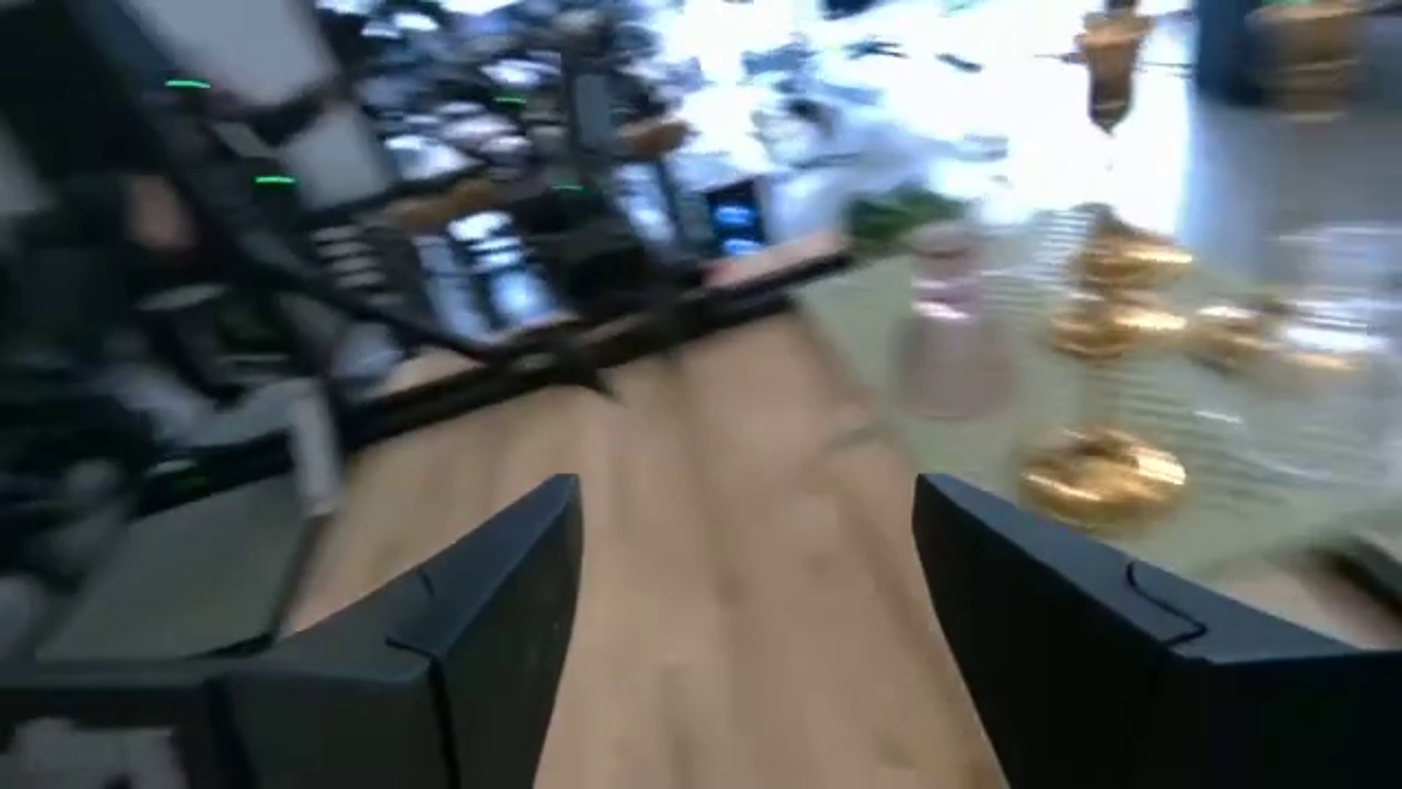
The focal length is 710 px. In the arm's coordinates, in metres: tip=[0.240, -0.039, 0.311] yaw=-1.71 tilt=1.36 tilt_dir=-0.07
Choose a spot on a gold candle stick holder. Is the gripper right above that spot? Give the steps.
Gold candle stick holder: pixel (1102, 481)
Where the gripper would land: below the image
Gap right in the image ≈ 0.121 m
Gap up in the image ≈ 0.151 m
Image right, in the arm's axes = (cos(yaw), sin(yaw)) = (cos(-1.71), sin(-1.71)) = (-0.139, -0.990)
Image up, in the arm's axes = (-sin(yaw), cos(yaw)) = (0.990, -0.139)
Move = gap right × image right + gap up × image up = 0.121 × (-0.139, -0.990) + 0.151 × (0.990, -0.139) = (0.133, -0.141) m
New position = tip + move = (0.240, -0.039) + (0.133, -0.141) = (0.373, -0.180) m
Length of the move = √(0.133² + (-0.141)²) = 0.194 m
Lined up (within 0.02 m)? 0.194 ≥ 0.02, so no
